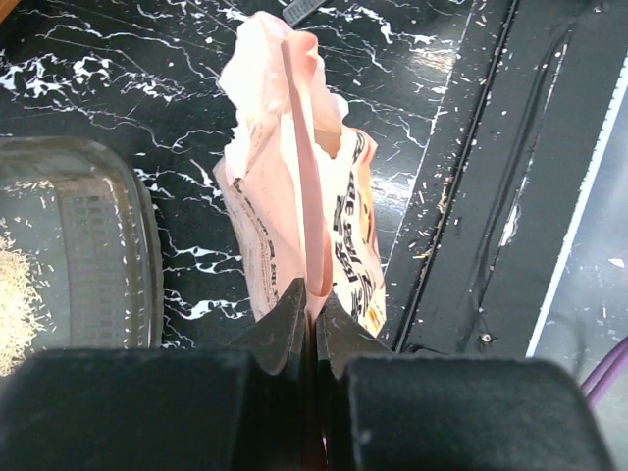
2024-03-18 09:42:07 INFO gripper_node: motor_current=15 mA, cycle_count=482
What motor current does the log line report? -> 15 mA
Can you measure the surface at 45,17 to the box at pixel 99,246, in meters? No need to be exact. -> 0.29 m
Which is nearer in depth, the box at pixel 99,246 or the surface at 21,291? -> the box at pixel 99,246
Which object, the surface at 70,223 or the surface at 197,340, has more distance to the camera? -> the surface at 197,340
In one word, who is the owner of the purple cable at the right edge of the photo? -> Unknown
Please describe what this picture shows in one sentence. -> A dark gripper is positioned at a crumpled pale pink bag with dark printing, which rests on a black surface with white veins beside a translucent container holding small pale pieces.
Distance of the surface at 21,291 relative to the surface at 609,136, in meters? No need to be exact. -> 0.64 m
